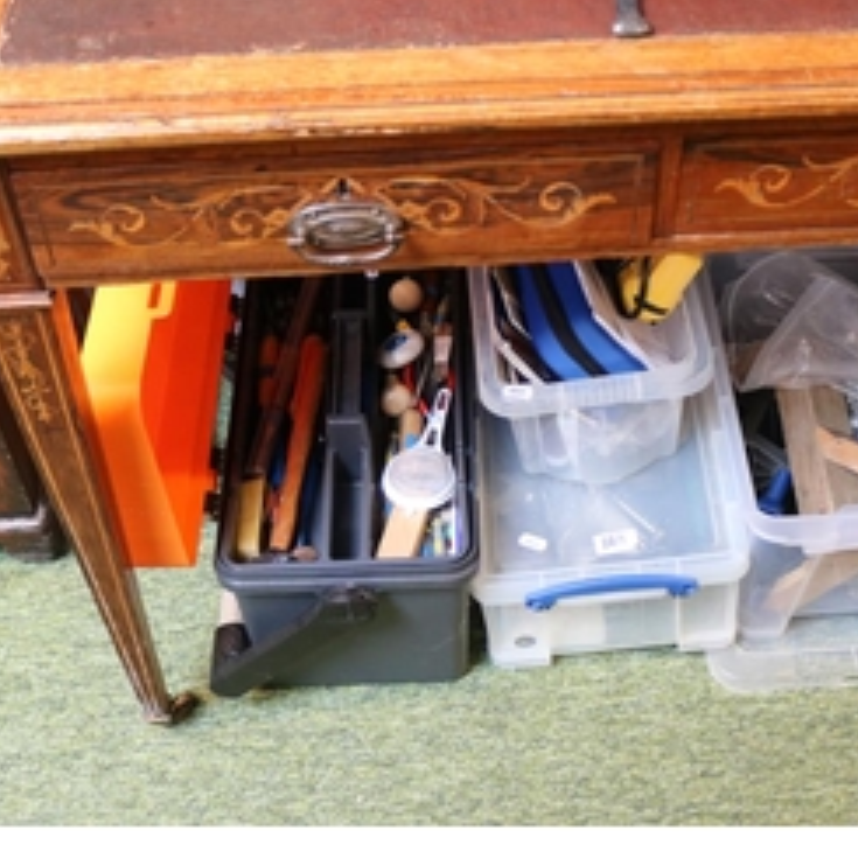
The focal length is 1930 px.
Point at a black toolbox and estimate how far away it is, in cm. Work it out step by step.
Position in the image: (334, 492)
Edges: (330, 681), (355, 274)
Apparent span = sqrt((355 - 330)^2 + (681 - 274)^2) = 408 px
True span ≈ 35.0 cm
Distance from the camera = focal length * true span / apparent span = 1930 * 35.0 / 408 = 165.6 cm
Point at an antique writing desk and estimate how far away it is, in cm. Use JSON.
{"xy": [618, 134], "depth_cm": 129.5}
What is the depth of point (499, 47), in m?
1.288
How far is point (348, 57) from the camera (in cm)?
127.6
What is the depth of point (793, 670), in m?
1.742
